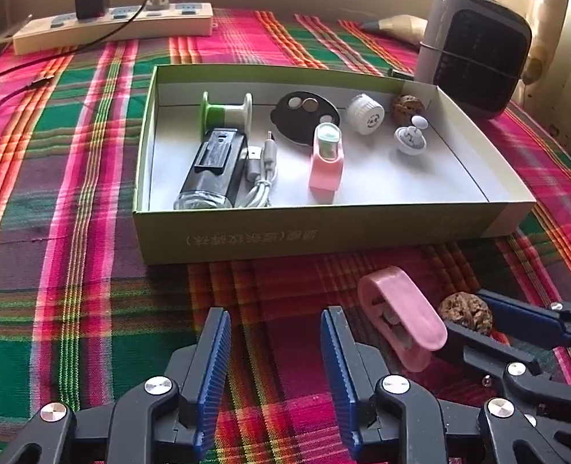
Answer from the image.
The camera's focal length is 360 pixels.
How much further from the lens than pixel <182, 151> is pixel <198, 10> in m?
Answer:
0.149
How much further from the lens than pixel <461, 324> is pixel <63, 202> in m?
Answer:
0.029
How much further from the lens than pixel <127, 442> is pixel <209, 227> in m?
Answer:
0.087
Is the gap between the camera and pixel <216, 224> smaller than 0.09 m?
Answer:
no
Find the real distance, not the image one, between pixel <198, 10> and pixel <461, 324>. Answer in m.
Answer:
0.421
